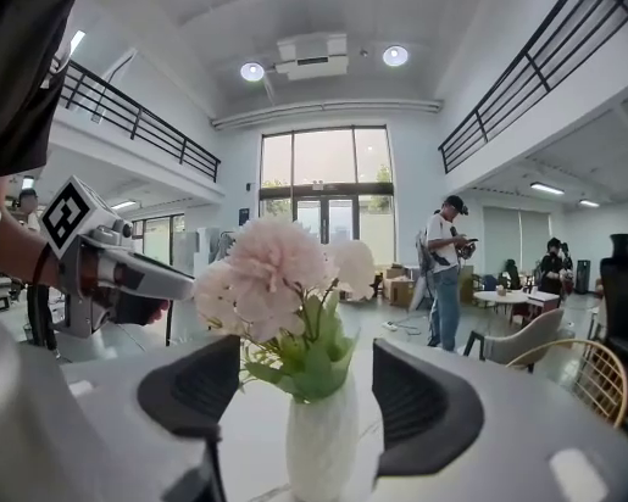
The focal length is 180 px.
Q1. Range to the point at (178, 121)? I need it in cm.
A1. about 318.3 cm

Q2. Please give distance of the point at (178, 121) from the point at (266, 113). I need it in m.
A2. about 2.301 m

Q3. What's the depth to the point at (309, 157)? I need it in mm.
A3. about 4665 mm

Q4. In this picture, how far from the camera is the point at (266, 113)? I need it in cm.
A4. about 427.7 cm

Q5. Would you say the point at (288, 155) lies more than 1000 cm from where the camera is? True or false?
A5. false

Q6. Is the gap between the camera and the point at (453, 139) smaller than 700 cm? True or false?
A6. true

